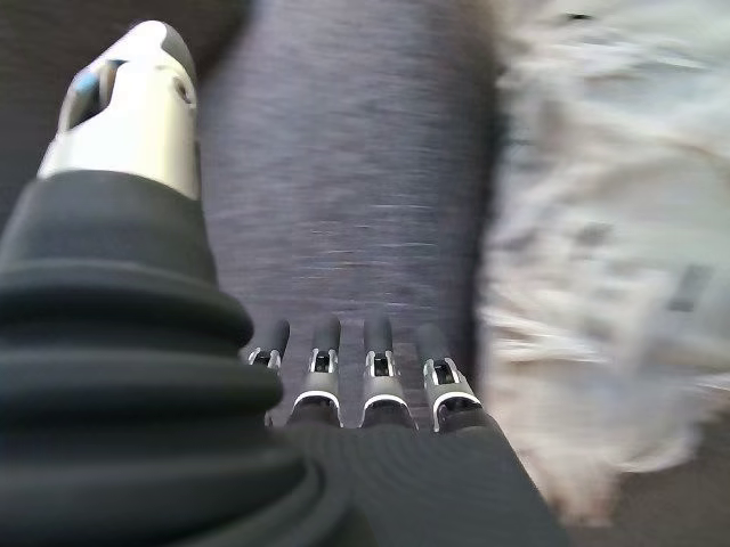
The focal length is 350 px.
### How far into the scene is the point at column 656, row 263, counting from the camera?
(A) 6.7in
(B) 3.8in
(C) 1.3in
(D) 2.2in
(A)

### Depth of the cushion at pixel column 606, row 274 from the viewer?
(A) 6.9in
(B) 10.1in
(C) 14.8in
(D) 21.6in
(A)

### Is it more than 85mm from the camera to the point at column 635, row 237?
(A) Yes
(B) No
(A)

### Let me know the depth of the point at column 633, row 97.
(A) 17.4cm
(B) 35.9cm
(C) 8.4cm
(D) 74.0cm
(A)

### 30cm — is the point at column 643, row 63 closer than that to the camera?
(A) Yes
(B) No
(A)

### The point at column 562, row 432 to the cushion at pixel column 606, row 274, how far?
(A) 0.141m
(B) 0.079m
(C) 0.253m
(B)

